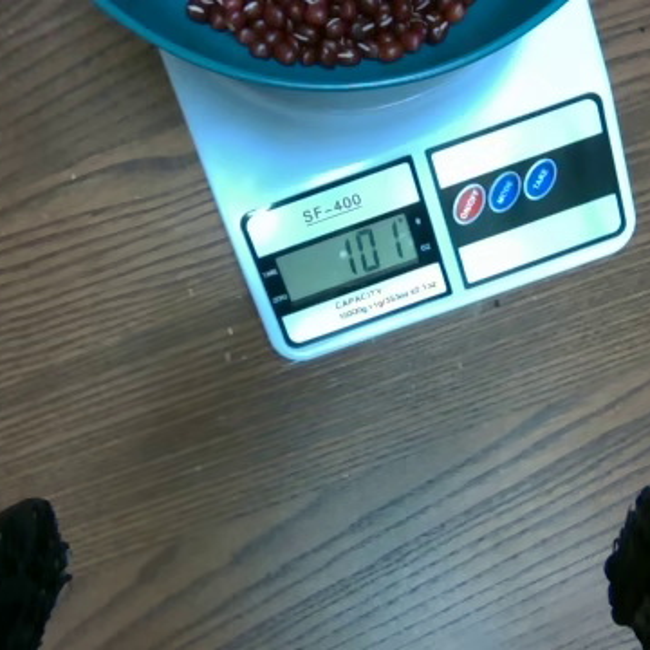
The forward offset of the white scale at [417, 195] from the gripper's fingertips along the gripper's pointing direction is 15.1 centimeters.
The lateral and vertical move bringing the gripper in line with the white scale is 2.6 centimeters right and 1.9 centimeters up.
